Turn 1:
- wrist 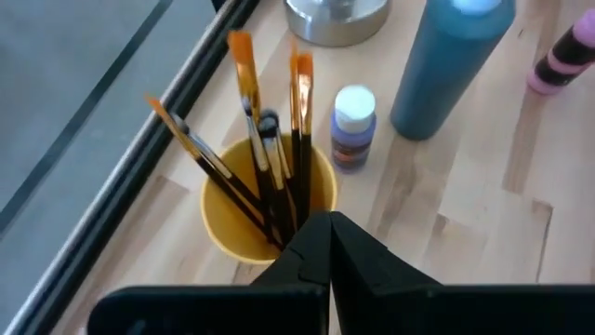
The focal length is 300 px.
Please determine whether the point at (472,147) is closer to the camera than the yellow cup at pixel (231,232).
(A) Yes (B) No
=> B
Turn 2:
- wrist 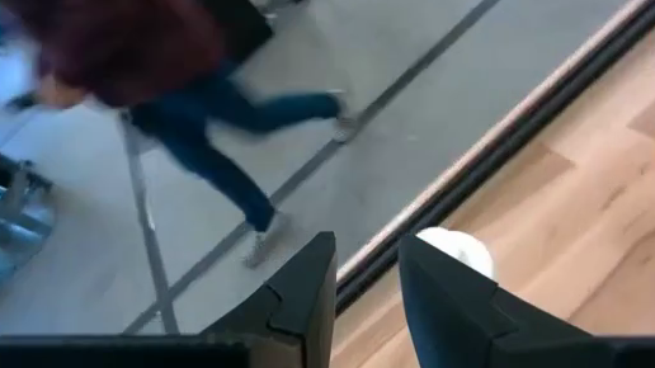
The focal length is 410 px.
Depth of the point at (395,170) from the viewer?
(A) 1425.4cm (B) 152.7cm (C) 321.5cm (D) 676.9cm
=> B
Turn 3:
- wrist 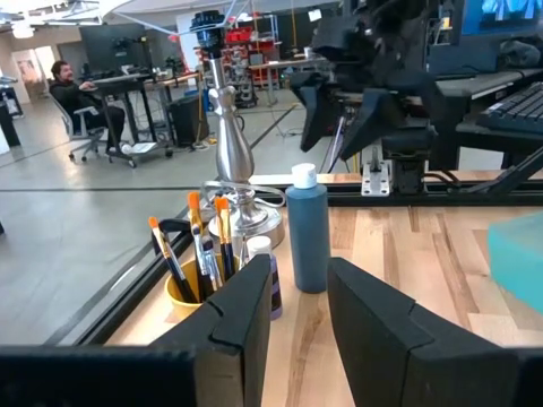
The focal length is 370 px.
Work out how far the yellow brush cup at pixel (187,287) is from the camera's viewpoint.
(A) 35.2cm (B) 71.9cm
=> A
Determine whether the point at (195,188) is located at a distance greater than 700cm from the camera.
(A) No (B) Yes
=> A
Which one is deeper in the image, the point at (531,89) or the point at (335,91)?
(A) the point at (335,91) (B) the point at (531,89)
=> B
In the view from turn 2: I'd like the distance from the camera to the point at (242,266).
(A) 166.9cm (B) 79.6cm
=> A
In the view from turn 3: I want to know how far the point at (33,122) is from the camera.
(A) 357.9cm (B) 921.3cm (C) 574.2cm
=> C
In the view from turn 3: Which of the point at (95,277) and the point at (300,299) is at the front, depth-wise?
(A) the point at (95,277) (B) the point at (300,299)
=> B
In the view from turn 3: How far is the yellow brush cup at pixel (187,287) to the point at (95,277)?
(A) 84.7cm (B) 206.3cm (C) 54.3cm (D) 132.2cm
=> B
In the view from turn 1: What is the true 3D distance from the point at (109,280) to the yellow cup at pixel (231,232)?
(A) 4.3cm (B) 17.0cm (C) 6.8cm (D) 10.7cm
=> B
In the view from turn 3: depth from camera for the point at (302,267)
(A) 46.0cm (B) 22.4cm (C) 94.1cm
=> A
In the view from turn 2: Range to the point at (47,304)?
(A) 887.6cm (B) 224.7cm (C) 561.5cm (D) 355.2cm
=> B
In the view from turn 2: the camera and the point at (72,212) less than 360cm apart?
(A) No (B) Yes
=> B
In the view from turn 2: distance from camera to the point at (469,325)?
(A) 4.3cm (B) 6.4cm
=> B
